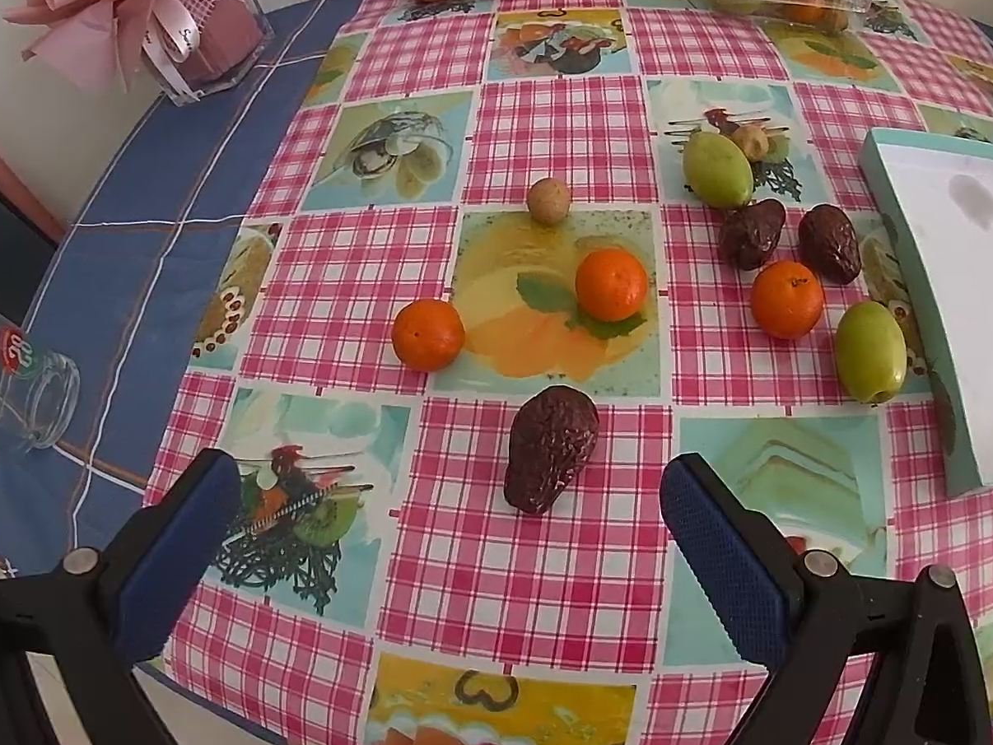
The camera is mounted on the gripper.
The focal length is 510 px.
Input: Were the photo printed and hung upside down on a wall, which of the green fruit at (x=718, y=172) or the dark wrinkled avocado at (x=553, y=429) would be seen nearer the floor?
Output: The green fruit.
Input: Which side of the green fruit at (x=718, y=172), right or left from the camera's view, can a gripper come in from sideways with no risk of bumping the dark wrinkled avocado?
Output: Right.
Input: Suppose this photo were printed on window glass so it reads correctly from indoors. Seen from indoors, is the dark wrinkled avocado to the left or right of the green fruit at (x=718, y=172)?
Output: Left.
Input: Scanning this photo from top to bottom, which do you reach first, the dark wrinkled avocado or the green fruit at (x=718, y=172)?
Output: The green fruit.
